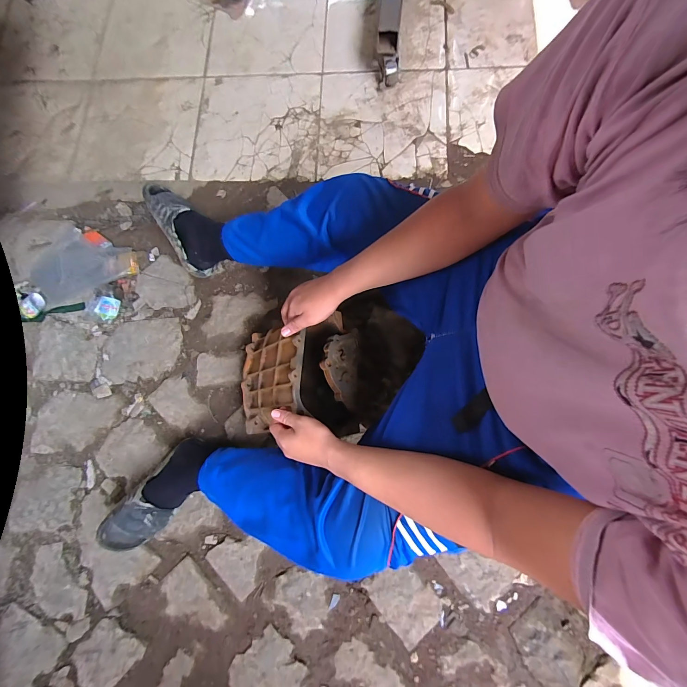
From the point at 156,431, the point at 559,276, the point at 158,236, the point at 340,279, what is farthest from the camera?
the point at 158,236

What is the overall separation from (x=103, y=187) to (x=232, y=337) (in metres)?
0.640

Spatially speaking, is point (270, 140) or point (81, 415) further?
point (270, 140)

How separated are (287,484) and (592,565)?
45.5 centimetres

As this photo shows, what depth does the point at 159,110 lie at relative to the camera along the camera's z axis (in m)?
1.039

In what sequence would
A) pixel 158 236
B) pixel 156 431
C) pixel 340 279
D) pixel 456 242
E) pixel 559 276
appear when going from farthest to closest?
pixel 158 236
pixel 156 431
pixel 340 279
pixel 456 242
pixel 559 276

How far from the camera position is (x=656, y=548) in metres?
0.226

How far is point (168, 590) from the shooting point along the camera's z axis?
2.660ft

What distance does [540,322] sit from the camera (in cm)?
32.0

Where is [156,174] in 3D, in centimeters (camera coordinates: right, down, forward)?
(-59.1, -53.3, 101.1)

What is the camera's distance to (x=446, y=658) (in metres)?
0.752

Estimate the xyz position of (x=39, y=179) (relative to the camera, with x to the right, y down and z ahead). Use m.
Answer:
(-0.974, -0.524, 1.025)

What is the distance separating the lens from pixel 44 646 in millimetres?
782

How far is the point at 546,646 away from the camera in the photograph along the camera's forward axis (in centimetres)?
72.1

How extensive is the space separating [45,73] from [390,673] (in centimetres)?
205.3

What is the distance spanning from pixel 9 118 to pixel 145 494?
128.5 centimetres

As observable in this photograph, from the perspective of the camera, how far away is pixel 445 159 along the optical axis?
98.7cm

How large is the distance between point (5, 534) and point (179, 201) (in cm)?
99.7

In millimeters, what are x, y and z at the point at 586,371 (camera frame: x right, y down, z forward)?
(207, 23, 273)

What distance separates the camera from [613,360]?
249mm

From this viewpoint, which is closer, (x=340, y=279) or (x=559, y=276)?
(x=559, y=276)

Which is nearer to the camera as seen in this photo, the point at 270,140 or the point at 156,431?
the point at 156,431

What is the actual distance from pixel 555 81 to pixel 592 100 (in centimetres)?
5.6
